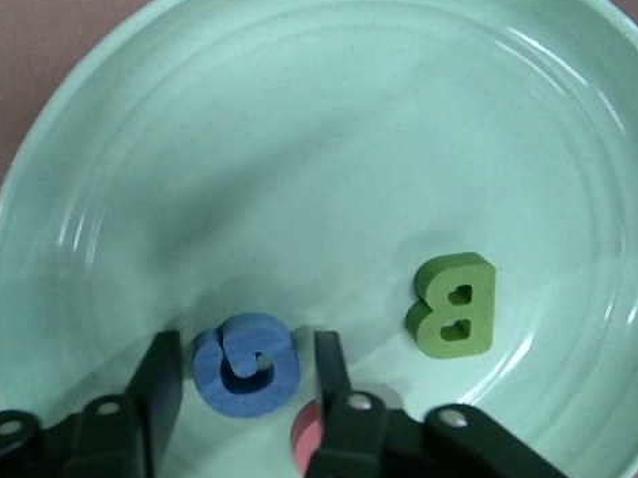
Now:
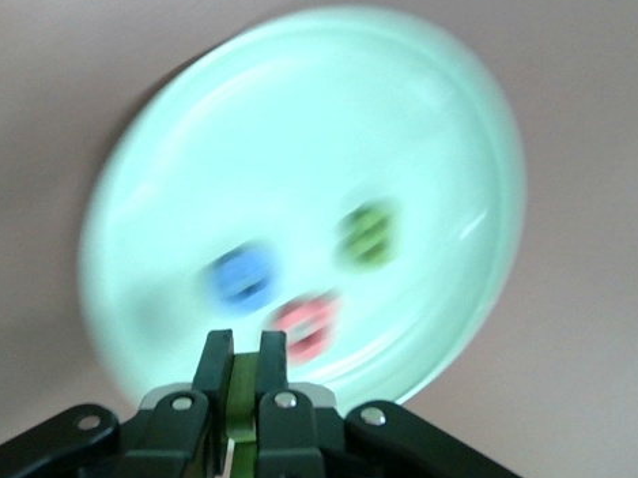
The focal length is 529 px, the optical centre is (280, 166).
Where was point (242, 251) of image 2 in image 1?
[242, 324]
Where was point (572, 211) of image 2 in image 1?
out of view
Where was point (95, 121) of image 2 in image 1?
[11, 129]
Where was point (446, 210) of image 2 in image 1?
[583, 270]
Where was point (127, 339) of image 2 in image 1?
hidden
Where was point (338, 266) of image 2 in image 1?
[397, 351]
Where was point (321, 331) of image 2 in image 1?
hidden
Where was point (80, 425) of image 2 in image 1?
on the gripper
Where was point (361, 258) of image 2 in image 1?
[435, 340]
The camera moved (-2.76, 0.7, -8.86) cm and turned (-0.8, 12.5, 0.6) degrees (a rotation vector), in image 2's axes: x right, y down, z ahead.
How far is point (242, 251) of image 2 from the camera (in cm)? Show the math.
Same point in image 1: (242, 324)
Lens distortion: small
Without the rotation = (242, 324) rotated by (0.8, -12.5, -0.6) degrees = (124, 323)
Shift in x = 124 − 242 = -118 px
Pixels from centre = 124 − 280 = -156 px
Depth = (focal length × move right − pixels from centre × move ahead) / shift = (529 × (-2.76) − (-156) × (-8.86)) / (-118) = (-1460.04 − 1382.16) / (-118) = -2842.2 / (-118) = 24.1 cm
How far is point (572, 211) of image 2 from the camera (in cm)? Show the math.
Same point in image 1: out of view, so can't triangulate
Depth by eye ≈ 30.7 cm
